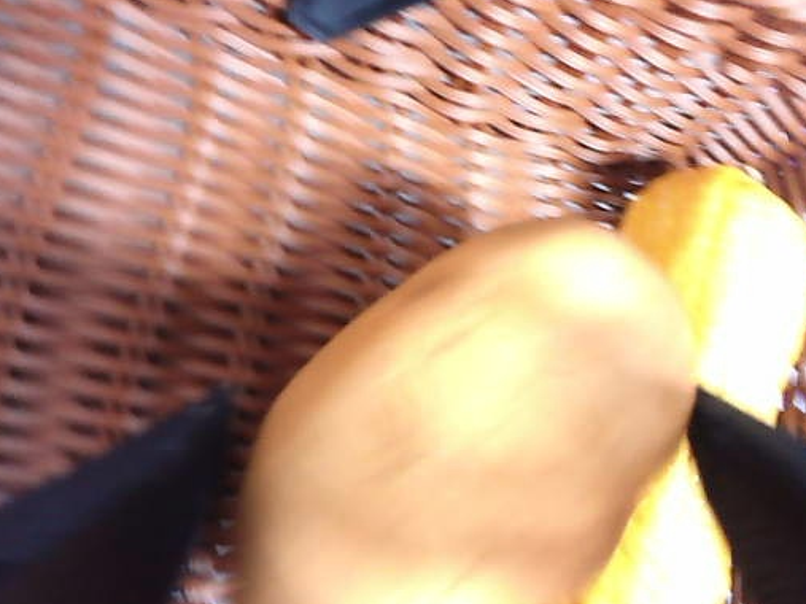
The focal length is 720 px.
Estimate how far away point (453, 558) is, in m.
0.097
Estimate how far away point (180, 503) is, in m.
0.107
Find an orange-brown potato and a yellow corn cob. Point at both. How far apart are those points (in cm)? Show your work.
Orange-brown potato: at (452, 466), depth ≈ 9.8 cm
Yellow corn cob: at (735, 250), depth ≈ 17.3 cm
Offset across the image ≈ 7.4 cm
Depth offset = 17.3 − 9.8 = 7.5 cm
Straight-line distance = √(offset across the image² + depth offset²) = √(7.4² + 7.5²) = 10.5 cm
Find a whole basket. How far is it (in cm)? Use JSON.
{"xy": [186, 183], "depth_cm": 17.9}
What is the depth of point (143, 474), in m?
0.097
